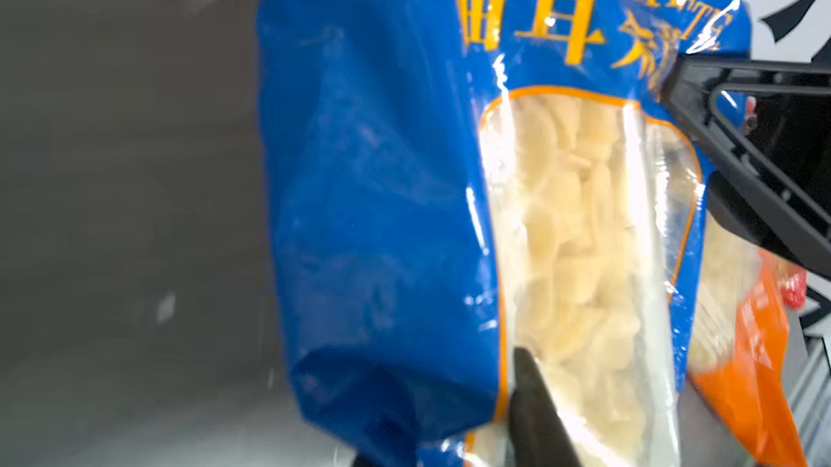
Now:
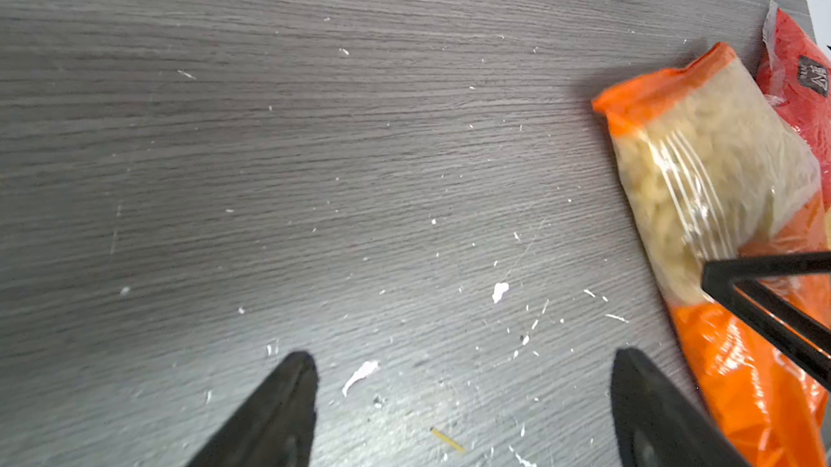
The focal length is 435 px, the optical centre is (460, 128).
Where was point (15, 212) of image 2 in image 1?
[193, 323]
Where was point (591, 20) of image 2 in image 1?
hidden
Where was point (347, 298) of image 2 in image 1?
hidden
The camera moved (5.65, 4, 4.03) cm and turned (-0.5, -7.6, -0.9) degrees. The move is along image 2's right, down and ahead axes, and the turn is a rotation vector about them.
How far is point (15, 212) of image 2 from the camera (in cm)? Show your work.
Match in image 1: (193, 323)
Lens distortion: small, but non-square pixels can throw off triangulation
Depth ≈ 12.9 cm
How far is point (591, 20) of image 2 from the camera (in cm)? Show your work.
Match in image 1: hidden, so can't triangulate
Depth ≈ 29.5 cm
